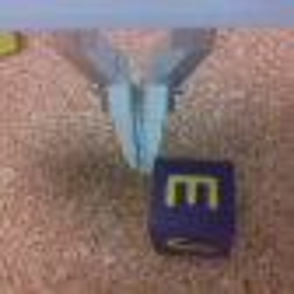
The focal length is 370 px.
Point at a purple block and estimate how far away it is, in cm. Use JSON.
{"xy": [194, 211], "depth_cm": 15.3}
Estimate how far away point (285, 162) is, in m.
0.20
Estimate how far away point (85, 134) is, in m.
0.22
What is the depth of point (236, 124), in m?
0.21
